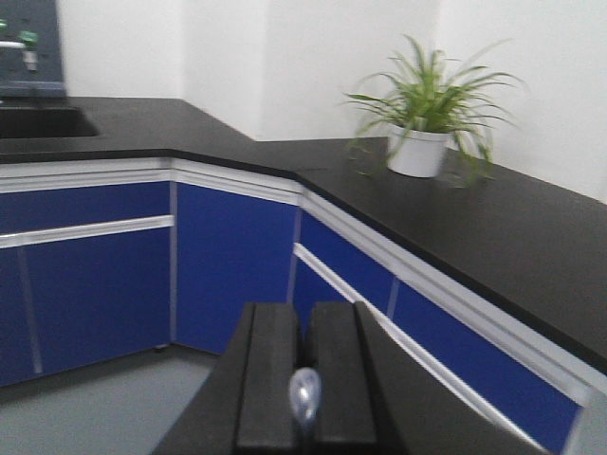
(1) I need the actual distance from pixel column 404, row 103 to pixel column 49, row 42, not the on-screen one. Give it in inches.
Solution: They're about 48.9in apart.
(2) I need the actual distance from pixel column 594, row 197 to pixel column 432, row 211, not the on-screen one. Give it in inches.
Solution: They're about 22.4in apart.
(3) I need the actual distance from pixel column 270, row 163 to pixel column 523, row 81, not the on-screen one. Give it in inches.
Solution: They're about 32.2in apart.
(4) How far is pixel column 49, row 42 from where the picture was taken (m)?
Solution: Around 1.637m.
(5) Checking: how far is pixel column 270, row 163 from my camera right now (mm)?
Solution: It's about 1257mm away.
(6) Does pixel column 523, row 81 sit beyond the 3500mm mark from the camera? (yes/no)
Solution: No.
